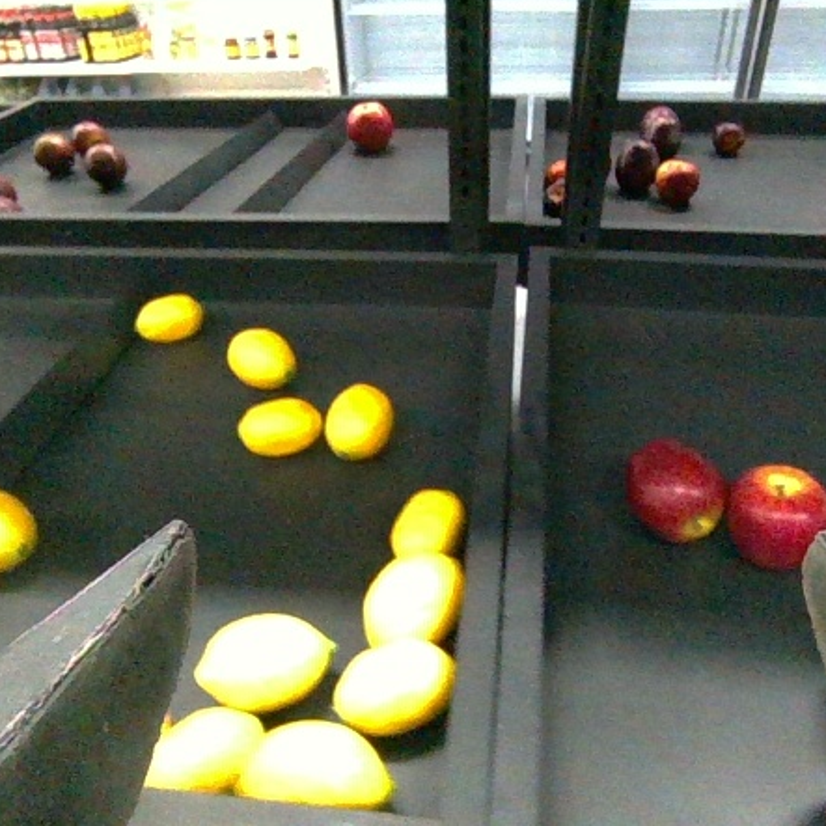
Left of the end effector or right of it, where's the small yellow fruit near (308, 761)? left
In the gripper frame, how far must I translate up or down so I'm aligned with the small yellow fruit near (308, 761)? down: 339 mm
Still short of the small yellow fruit near (308, 761) after the jaws advance 80 mm straight ahead? Yes or no? yes
